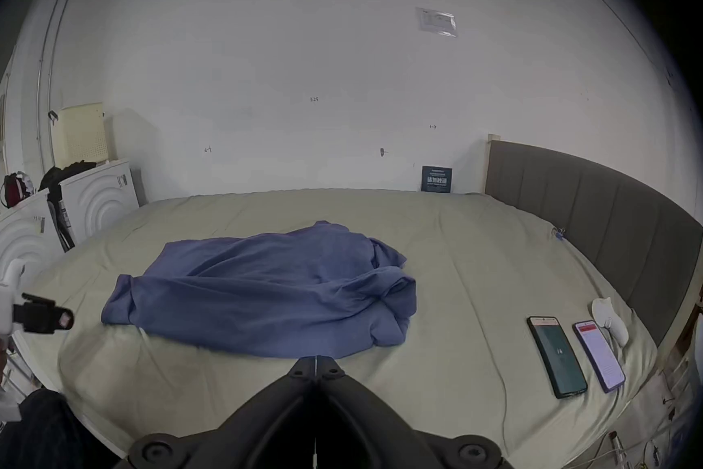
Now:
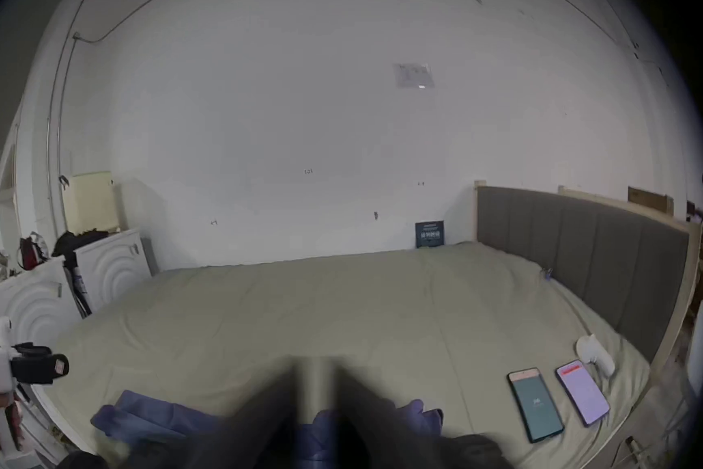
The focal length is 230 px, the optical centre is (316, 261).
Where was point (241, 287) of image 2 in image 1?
[232, 211]
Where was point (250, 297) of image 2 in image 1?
[240, 219]
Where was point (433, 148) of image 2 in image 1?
[449, 94]
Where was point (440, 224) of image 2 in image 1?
[448, 171]
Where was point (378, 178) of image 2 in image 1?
[389, 114]
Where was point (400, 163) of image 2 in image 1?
[413, 102]
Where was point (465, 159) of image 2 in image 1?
[481, 112]
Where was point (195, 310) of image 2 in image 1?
[179, 233]
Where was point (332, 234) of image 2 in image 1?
[334, 167]
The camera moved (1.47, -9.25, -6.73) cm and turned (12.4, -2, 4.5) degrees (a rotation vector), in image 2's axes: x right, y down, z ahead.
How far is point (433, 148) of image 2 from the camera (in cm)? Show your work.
In image 1: (449, 94)
Lens distortion: too large to triangulate
Depth ≈ 106.2 cm
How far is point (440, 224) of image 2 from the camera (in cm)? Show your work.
In image 1: (448, 171)
Lens distortion: too large to triangulate
Depth ≈ 119.1 cm
